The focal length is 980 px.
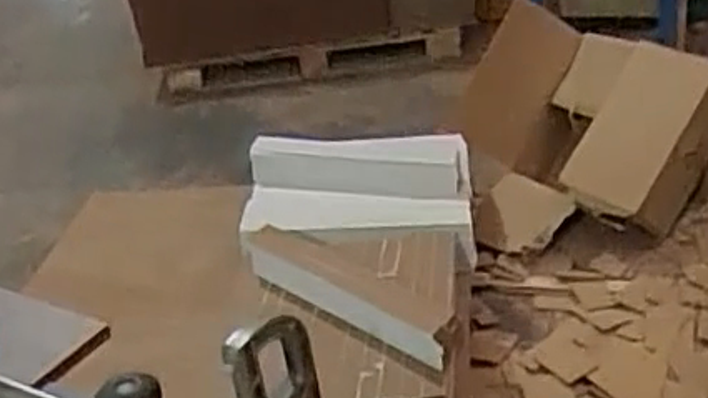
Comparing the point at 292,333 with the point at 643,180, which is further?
the point at 643,180

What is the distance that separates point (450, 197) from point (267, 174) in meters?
0.632

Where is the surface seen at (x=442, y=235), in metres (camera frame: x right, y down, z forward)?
(0.205, 0.085, 2.288)

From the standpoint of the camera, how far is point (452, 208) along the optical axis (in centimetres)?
233.6

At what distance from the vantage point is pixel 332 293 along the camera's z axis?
203.3cm

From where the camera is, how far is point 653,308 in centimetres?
225.1

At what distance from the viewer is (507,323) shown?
238.8 centimetres

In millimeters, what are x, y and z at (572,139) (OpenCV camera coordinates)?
(564, -155, 2556)

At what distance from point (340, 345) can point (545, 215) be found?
0.810 m

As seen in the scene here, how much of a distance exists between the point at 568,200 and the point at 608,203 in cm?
10.6

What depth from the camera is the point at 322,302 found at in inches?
80.36

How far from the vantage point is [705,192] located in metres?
2.412

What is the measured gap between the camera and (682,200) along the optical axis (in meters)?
2.389

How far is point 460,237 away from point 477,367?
0.297 m

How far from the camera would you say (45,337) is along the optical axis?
1158mm

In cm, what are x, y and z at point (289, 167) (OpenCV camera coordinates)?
(-17.9, -8.7, 269.8)

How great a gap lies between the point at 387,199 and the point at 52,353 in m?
1.362

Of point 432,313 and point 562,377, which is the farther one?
point 562,377

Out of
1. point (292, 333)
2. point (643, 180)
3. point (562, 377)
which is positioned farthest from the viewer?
point (643, 180)

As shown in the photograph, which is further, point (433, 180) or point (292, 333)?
point (433, 180)

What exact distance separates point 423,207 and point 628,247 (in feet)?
1.661

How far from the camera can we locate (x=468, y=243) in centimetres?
225.5

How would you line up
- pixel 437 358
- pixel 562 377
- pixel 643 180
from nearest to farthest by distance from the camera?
pixel 437 358 → pixel 562 377 → pixel 643 180
